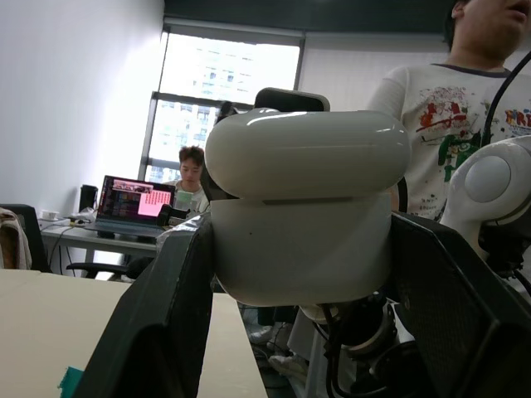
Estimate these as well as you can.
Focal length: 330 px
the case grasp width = 2.0 inches
